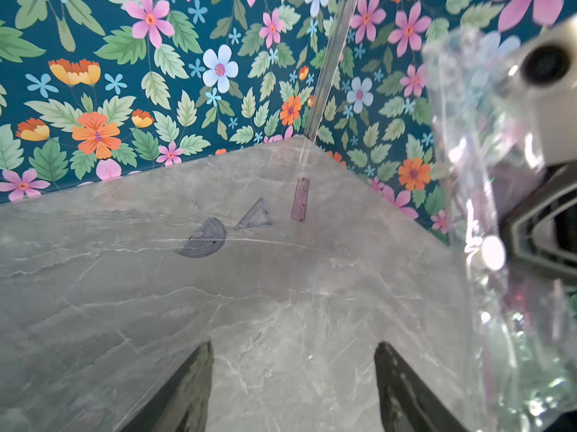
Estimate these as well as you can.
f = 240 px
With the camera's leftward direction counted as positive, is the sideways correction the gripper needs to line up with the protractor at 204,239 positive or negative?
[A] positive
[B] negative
A
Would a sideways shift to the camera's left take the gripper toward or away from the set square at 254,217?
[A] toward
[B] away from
A
